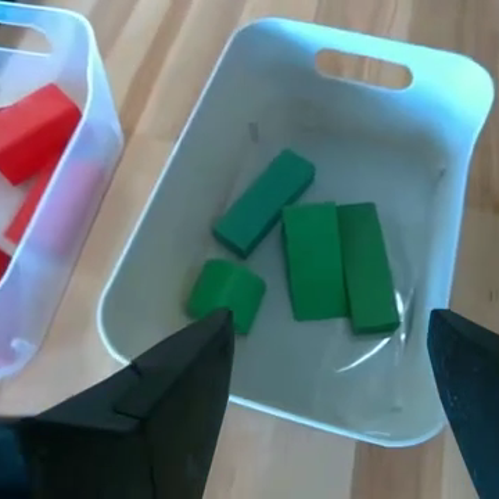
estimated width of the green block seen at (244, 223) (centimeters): 2.6
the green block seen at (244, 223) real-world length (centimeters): 7.4
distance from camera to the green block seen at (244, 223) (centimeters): 26.3
